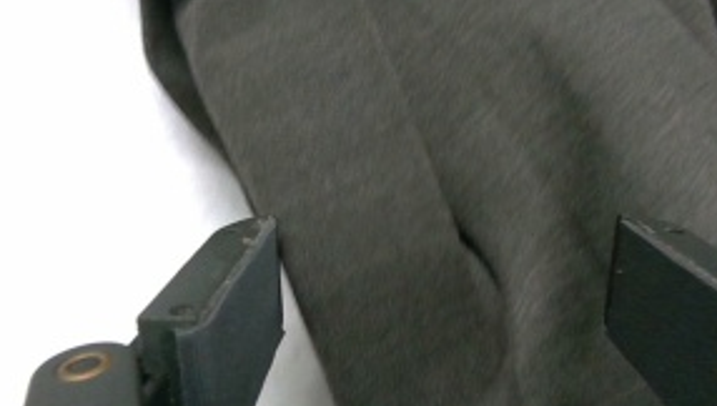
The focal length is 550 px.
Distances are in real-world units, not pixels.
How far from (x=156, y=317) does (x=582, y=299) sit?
0.109m

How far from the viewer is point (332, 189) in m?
0.138

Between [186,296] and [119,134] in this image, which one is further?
[119,134]

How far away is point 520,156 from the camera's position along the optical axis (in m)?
0.158

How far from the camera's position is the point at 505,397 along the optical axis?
0.422 ft

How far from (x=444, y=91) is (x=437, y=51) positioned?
0.013 meters

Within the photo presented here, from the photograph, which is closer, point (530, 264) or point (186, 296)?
point (186, 296)

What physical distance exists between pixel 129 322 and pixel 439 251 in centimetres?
8.8

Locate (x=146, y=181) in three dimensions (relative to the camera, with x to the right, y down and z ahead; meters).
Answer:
(-0.063, -0.006, 0.168)

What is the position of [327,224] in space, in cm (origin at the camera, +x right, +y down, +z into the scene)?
(-0.7, 0.5, 13.6)

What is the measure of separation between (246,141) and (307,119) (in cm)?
1.6

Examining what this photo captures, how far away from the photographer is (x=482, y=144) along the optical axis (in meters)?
0.160

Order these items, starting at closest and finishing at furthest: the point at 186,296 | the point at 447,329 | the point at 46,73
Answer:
1. the point at 186,296
2. the point at 447,329
3. the point at 46,73

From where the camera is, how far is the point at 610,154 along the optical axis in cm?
14.8

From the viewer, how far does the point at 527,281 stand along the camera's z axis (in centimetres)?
14.1

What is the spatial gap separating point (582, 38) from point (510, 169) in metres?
0.046

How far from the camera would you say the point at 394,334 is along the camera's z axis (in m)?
0.132

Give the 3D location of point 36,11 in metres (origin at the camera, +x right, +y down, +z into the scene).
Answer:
(-0.098, -0.059, 0.175)

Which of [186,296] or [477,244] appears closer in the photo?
[186,296]

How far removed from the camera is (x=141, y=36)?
177 millimetres

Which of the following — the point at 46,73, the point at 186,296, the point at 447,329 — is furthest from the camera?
the point at 46,73

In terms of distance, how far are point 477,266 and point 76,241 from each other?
0.366ft

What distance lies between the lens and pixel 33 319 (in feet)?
0.485
